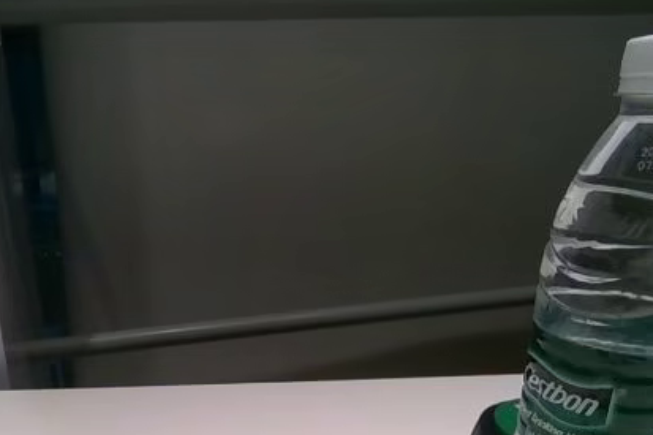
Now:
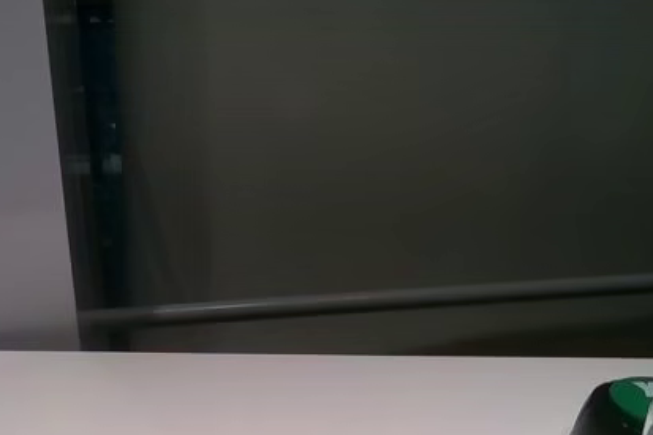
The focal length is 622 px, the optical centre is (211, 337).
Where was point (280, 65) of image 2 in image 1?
[206, 95]
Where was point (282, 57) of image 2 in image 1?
[207, 87]
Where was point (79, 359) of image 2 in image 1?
[10, 398]
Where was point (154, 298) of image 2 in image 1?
[92, 323]
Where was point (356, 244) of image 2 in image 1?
[287, 264]
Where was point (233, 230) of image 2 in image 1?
[167, 254]
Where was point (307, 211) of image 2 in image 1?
[239, 234]
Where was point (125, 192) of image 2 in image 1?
[59, 220]
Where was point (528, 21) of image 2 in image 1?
[438, 51]
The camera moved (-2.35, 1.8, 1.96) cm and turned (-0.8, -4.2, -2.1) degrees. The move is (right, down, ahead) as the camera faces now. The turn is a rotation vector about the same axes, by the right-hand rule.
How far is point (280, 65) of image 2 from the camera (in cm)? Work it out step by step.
Same point in image 1: (206, 95)
Lens distortion: small
Without the rotation = (206, 95) rotated by (0.8, 4.2, 2.1) degrees = (261, 85)
Shift in y = 85 - 65 = 20 px
Pixels from centre = 85 - 337 = -252 px
Depth = (focal length * move down - pixels from centre * move ahead) / shift = (622 * 1.8 - (-252) * 1.96) / 20 = (1119.6 - (-493.92)) / 20 = 1613.52 / 20 = 80.7 cm
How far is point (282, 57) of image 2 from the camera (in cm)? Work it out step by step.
Same point in image 1: (207, 87)
Lens distortion: small
Without the rotation = (207, 87) rotated by (0.8, 4.2, 2.1) degrees = (262, 77)
Shift in x = 262 - 282 = -20 px
Pixels from centre = 262 - 211 = 51 px
Depth = (focal length * move right - pixels from centre * move ahead) / shift = (622 * (-2.35) - 51 * 1.96) / (-20) = (-1461.7 - 99.96) / (-20) = -1561.66 / (-20) = 78.1 cm
